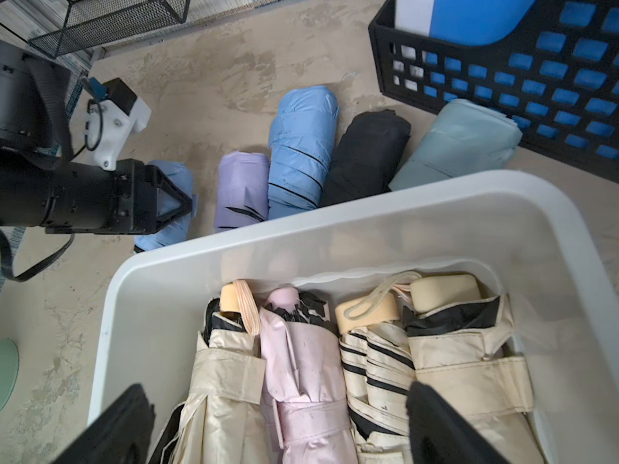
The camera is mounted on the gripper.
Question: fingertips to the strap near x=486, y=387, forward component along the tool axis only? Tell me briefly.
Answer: 8 cm forward.

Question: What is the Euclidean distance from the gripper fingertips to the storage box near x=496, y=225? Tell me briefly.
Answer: My estimate: 17 cm.

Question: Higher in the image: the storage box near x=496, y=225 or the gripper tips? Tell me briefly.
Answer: The storage box near x=496, y=225 is higher in the image.

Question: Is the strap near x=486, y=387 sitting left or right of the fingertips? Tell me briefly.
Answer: Right, I think.

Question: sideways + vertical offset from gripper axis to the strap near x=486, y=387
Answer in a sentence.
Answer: Go 13 cm right and 9 cm down.

